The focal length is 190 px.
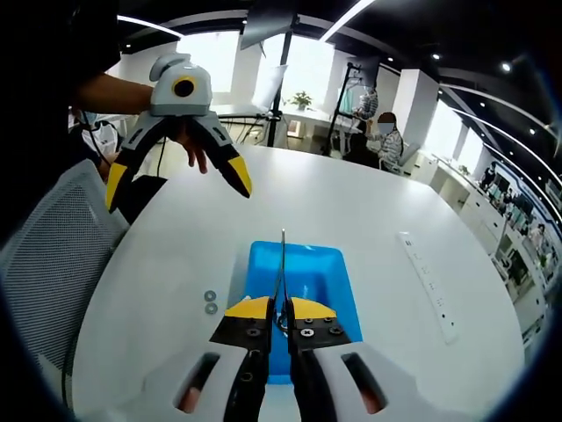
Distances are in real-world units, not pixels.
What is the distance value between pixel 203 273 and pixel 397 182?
79.9 centimetres

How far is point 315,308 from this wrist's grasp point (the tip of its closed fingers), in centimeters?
3.7

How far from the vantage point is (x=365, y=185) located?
575 mm

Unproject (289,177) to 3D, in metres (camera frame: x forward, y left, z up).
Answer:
(0.514, -0.020, 0.106)

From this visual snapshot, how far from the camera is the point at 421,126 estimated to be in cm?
287.1

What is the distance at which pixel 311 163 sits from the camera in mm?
634

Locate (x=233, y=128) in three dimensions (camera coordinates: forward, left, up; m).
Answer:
(3.453, 1.012, 1.777)

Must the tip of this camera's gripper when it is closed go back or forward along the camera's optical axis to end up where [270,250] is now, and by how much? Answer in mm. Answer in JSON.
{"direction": "forward", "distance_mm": 110}

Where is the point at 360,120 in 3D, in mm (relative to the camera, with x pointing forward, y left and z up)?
(1613, -806, 977)

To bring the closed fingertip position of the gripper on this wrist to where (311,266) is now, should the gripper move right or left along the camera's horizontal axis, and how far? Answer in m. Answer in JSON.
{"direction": "right", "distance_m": 0.038}

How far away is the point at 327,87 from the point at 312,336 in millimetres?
4237

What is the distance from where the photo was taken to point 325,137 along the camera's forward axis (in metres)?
2.587

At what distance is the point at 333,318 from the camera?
80 millimetres

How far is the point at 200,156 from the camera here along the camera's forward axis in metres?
0.244

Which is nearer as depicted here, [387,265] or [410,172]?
[387,265]

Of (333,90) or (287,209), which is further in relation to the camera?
(333,90)

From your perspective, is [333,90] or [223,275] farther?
[333,90]

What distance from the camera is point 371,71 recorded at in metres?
1.165

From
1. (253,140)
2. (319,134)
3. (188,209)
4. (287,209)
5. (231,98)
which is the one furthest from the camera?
(231,98)

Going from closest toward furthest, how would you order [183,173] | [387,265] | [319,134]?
1. [387,265]
2. [183,173]
3. [319,134]

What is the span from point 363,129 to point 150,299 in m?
2.439

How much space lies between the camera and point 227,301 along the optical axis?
0.209m

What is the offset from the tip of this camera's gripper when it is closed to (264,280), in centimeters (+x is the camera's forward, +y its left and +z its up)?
(11.9, 2.8, -2.8)

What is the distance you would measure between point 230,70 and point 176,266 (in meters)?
4.248

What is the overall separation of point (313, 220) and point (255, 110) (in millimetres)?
633

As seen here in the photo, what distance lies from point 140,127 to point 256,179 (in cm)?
33.9

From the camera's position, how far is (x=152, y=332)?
14.6 cm
